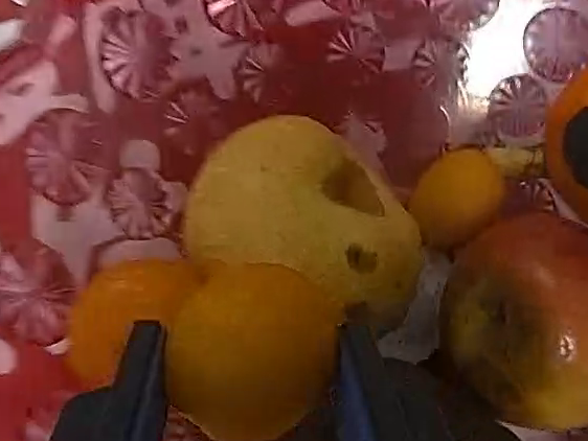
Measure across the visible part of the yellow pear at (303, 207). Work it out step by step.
Physical size ≈ 6.5 cm
Edges: (201, 169), (421, 252)
Size in pixels = √((421 − 201)² + (252 − 169)²) = 235 px
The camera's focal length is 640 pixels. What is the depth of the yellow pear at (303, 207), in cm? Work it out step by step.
Depth = focal length × physical size ÷ size in pixels = 640 × 6.5 ÷ 235 = 17.7 cm
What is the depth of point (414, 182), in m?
0.236
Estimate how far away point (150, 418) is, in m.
0.102
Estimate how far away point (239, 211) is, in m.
0.165
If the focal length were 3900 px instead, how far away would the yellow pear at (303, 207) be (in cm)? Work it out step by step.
Depth = focal length × physical size ÷ size in pixels = 3900 × 6.5 ÷ 235 = 107.9 cm
